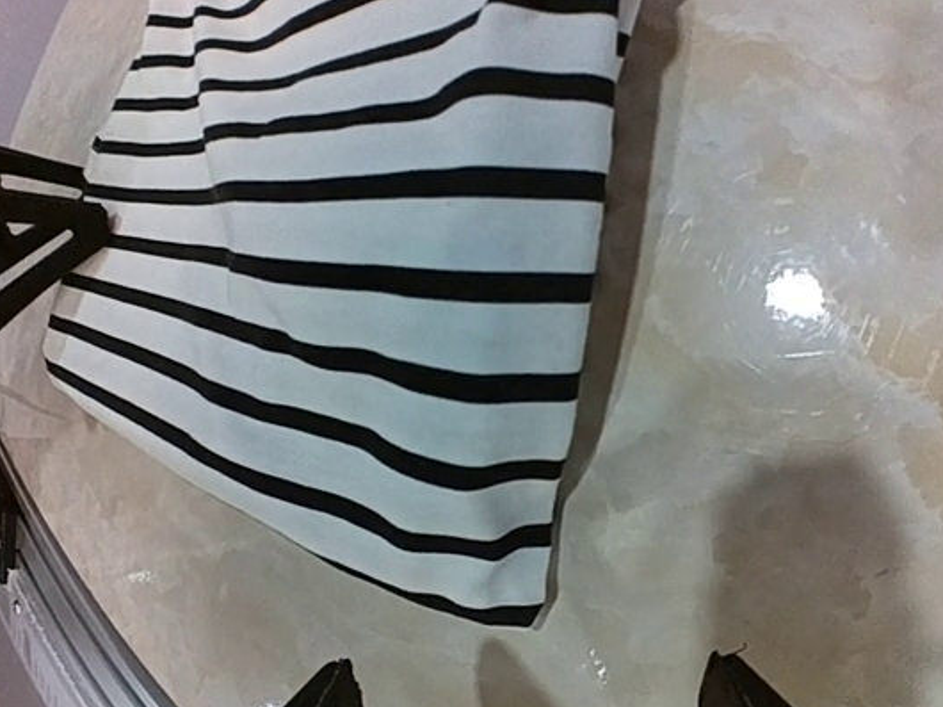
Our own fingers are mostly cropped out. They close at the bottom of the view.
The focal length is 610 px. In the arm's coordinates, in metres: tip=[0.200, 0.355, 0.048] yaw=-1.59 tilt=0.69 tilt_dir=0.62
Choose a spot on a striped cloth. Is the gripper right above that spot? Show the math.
Striped cloth: at (349, 161)
Where the gripper would land: (606, 631)
Offset right in the picture ≈ -0.039 m
Offset up in the picture ≈ 0.102 m
Picture right, in the arm's axes = (cos(yaw), sin(yaw)) = (cos(-1.59), sin(-1.59)) = (-0.019, -1.000)
Picture up, in the arm's axes = (-sin(yaw), cos(yaw)) = (1.000, -0.019)
Move = offset right × picture right + offset up × picture up = -0.039 × (-0.019, -1.000) + 0.102 × (1.000, -0.019) = (0.103, 0.037) m
Target = tip + move = (0.200, 0.355) + (0.103, 0.037) = (0.303, 0.392) m
Distance to move = √(0.103² + 0.037²) = 0.109 m
Lined up (within 0.02 m)? 0.109 ≥ 0.02, so no
